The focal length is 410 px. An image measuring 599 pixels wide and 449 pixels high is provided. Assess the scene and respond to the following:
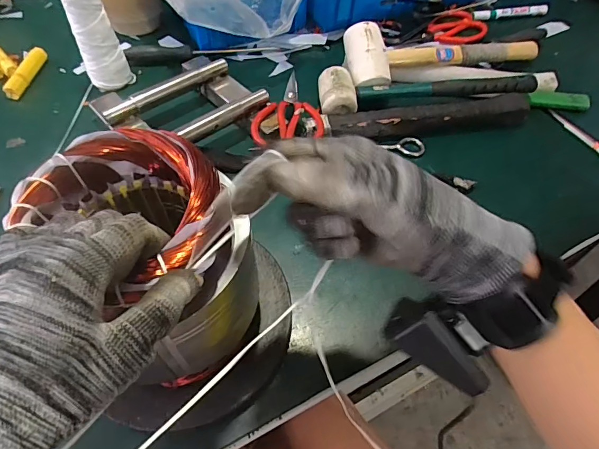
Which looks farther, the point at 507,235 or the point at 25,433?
the point at 507,235

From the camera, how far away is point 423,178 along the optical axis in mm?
218

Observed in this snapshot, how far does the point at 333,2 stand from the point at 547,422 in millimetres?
601

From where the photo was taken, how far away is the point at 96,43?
538 mm

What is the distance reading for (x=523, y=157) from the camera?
1.643ft

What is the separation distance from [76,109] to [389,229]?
0.526m

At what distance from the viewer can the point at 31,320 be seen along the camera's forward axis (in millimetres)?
175

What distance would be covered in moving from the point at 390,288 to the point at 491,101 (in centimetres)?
29.7

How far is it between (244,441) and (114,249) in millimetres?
222

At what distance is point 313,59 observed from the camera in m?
0.642

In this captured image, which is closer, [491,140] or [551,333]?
[551,333]

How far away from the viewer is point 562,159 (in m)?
0.485

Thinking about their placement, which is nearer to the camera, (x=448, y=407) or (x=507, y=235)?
(x=507, y=235)

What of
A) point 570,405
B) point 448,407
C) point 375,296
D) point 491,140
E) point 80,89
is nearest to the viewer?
point 570,405

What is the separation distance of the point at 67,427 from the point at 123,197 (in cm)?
17.7

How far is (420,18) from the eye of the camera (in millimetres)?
713

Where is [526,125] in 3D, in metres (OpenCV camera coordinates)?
(0.293, -0.127, 0.528)

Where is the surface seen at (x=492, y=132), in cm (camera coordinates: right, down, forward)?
(24.7, -11.8, 52.6)

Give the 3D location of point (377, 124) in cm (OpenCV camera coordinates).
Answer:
(9.9, -12.6, 51.8)

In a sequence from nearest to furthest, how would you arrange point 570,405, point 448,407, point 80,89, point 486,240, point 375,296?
1. point 486,240
2. point 570,405
3. point 375,296
4. point 80,89
5. point 448,407

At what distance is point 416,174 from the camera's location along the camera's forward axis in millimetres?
218

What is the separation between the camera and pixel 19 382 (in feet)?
0.546

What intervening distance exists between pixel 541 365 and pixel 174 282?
21.5 cm
